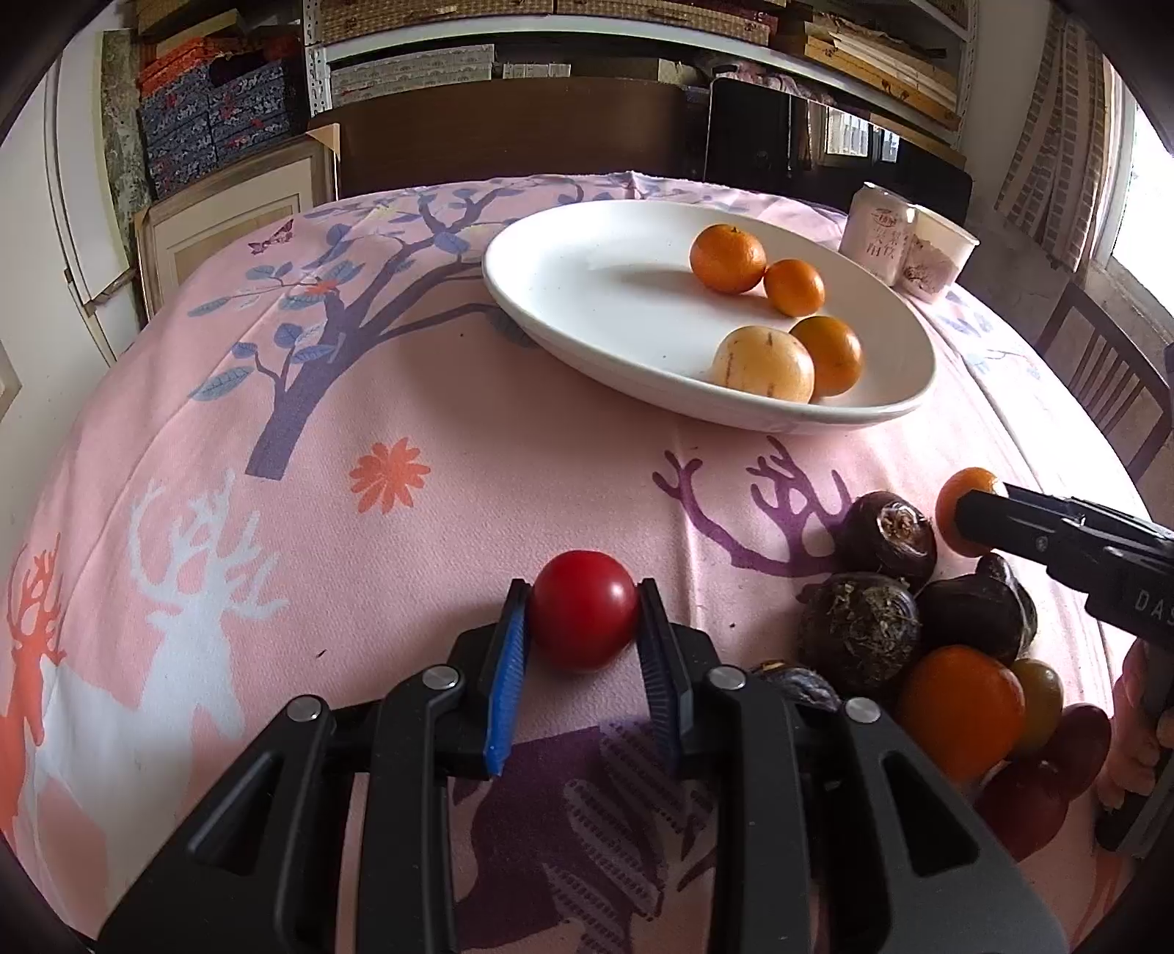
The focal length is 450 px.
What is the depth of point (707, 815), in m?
0.090
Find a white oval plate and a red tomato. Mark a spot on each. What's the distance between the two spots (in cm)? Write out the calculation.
White oval plate: at (587, 293), depth ≈ 23.8 cm
Red tomato: at (582, 618), depth ≈ 10.3 cm
Gap in the image plane ≈ 13.8 cm
Depth gap = 23.8 − 10.3 = 13.5 cm
Distance = √(gap in the image plane² + depth gap²) = √(13.8² + 13.5²) = 19.3 cm
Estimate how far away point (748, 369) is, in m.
0.148
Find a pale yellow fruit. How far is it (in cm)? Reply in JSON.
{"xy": [763, 364], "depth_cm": 14.6}
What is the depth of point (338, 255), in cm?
29.4
